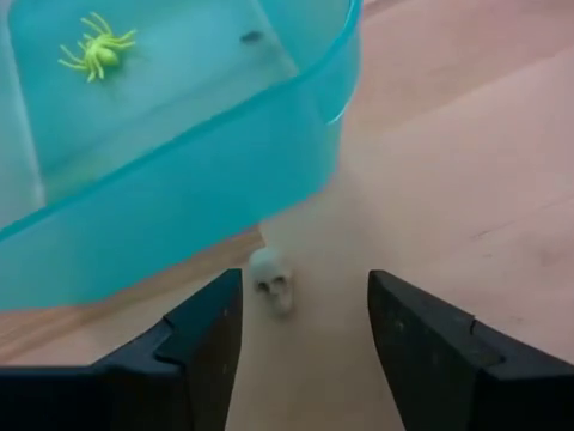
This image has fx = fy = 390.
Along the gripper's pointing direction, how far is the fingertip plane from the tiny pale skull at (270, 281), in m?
0.010 m
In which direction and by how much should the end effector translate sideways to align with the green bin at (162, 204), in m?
0.033 m left
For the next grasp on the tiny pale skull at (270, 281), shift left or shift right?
left
